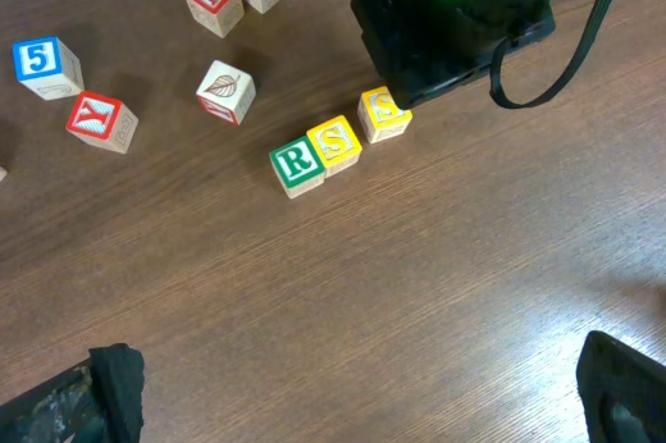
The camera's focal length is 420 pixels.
Would moving the blue-lettered cube located at [46, 63] a bit to the right, as the camera sees it, bring it sideways closer to the yellow-faced cube located at [386, 120]?
Yes.

Going by the picture, should the blue-lettered cube located at [46, 63] be shifted right or left to make it less off-centre?
Right.

Suppose the image is rotated 180 degrees. Which of the blue-lettered cube located at [46, 63] or the green-lettered cube located at [293, 159] would end up nearer the bottom edge?
The blue-lettered cube.

If the photo is trimmed a little at a time from the top, which of the blue-lettered cube located at [46, 63] or the green-lettered cube located at [293, 159] gets cut off first?
The blue-lettered cube.

